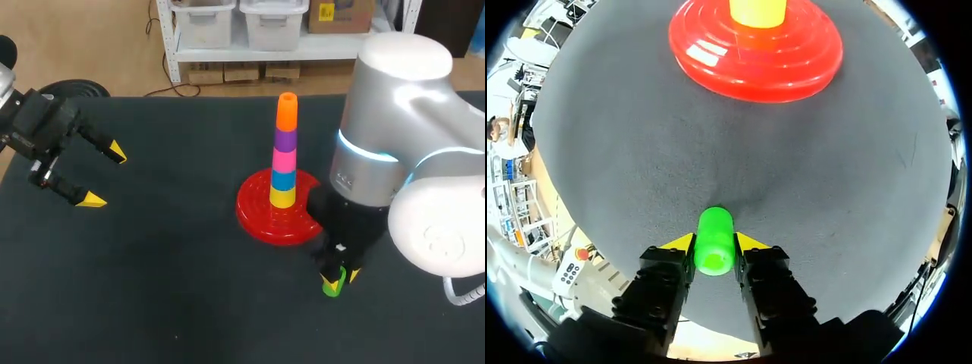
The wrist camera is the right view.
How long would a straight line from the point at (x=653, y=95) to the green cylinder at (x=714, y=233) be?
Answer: 0.134 m.
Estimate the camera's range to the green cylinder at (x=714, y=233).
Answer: 0.089 m.
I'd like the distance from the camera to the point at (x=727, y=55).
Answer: 0.093 m.
